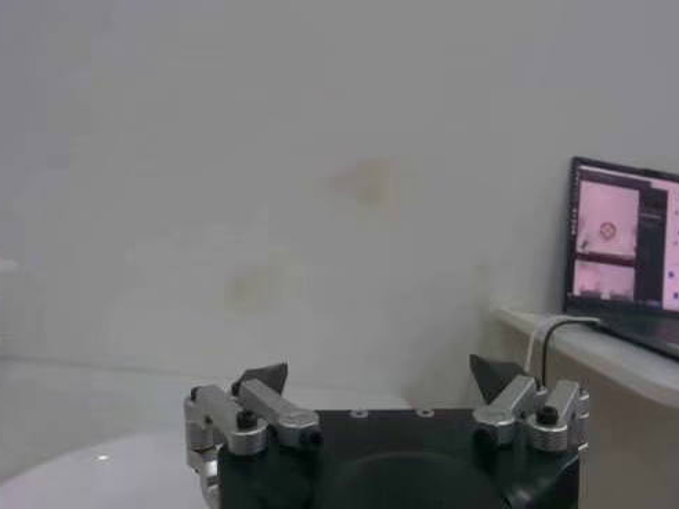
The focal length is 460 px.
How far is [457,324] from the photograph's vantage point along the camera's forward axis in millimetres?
733

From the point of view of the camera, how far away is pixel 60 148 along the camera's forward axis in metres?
0.655

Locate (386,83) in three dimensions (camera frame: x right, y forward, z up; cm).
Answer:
(7.3, 69.8, 26.1)

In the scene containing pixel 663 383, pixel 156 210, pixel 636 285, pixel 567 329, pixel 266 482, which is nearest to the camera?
pixel 266 482

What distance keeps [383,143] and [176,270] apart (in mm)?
362

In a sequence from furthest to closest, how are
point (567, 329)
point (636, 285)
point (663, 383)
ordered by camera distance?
1. point (636, 285)
2. point (567, 329)
3. point (663, 383)

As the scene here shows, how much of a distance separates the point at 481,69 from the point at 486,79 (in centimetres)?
1.6

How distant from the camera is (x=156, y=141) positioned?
0.661 metres

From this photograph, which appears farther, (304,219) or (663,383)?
(304,219)

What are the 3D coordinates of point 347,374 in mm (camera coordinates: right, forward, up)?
(14, 712, -188)

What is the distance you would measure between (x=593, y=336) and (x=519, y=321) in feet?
0.350

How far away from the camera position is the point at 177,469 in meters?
0.424

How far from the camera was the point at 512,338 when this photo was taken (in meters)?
0.740

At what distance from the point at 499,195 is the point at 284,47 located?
1.326 ft

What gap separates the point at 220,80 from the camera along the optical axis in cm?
66.7

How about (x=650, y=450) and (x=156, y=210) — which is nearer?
(x=156, y=210)

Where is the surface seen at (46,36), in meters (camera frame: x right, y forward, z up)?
(-0.405, 0.649, 0.301)

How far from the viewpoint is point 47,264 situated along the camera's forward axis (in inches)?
25.58

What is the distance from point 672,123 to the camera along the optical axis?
2.536ft

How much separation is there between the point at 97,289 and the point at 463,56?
0.652 m

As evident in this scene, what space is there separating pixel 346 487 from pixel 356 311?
585 mm

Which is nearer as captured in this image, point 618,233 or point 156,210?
point 156,210

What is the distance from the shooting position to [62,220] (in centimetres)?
65.3
